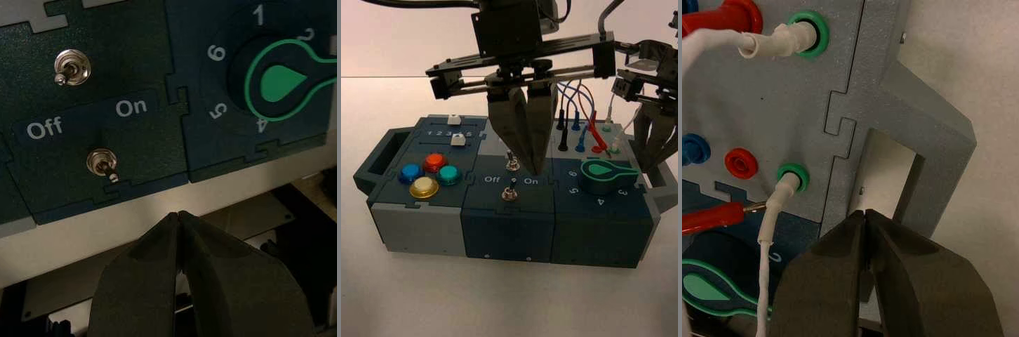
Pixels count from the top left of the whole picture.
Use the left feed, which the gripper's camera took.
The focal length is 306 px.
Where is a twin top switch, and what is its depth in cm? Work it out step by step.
Location: (71, 67)
Edges: (54, 67), (91, 67)
Size in the image = 91 - 54 = 37 px
Real size: about 1.8 cm
Depth = focal length * real size / size in the image = 306 * 1.8 / 37 = 14.9 cm
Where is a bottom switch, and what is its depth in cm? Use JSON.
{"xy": [103, 165], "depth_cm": 17.1}
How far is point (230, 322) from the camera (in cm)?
7.0
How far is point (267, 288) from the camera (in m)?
0.07
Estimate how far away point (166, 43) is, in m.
0.15
